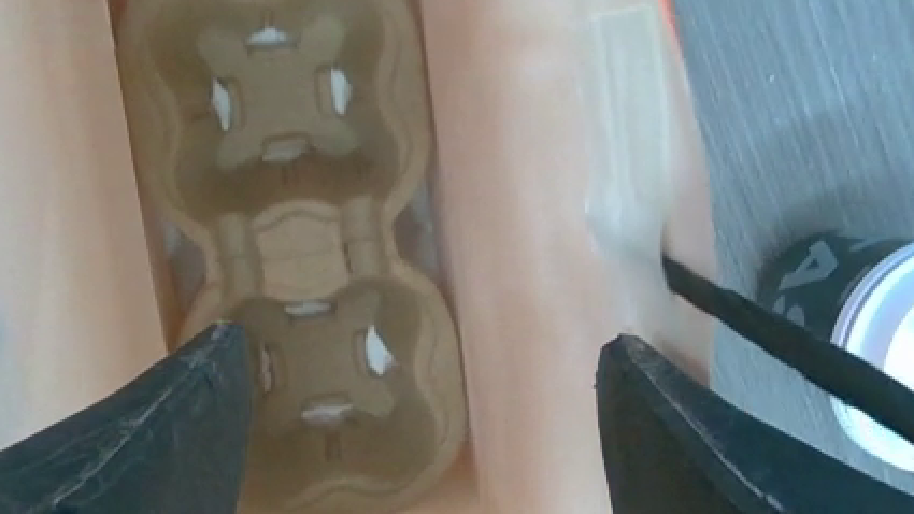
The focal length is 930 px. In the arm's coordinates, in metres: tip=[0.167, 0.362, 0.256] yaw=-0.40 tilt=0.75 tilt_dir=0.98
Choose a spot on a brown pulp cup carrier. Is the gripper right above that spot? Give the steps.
Brown pulp cup carrier: at (272, 61)
Where the gripper would land: (334, 203)
Gap right in the picture ≈ -0.022 m
Gap up in the picture ≈ 0.055 m
Picture right, in the arm's axes = (cos(yaw), sin(yaw)) = (cos(-0.40), sin(-0.40)) = (0.921, -0.389)
Picture up, in the arm's axes = (-sin(yaw), cos(yaw)) = (0.389, 0.921)
Move = gap right * picture right + gap up * picture up = -0.022 * (0.921, -0.389) + 0.055 * (0.389, 0.921) = (0.001, 0.059) m
New position = tip + move = (0.167, 0.362) + (0.001, 0.059) = (0.168, 0.421) m
Distance to move = sqrt(0.001^2 + 0.059^2) = 0.059 m
Lined up (within 0.02 m)? 0.059 >= 0.02, so no
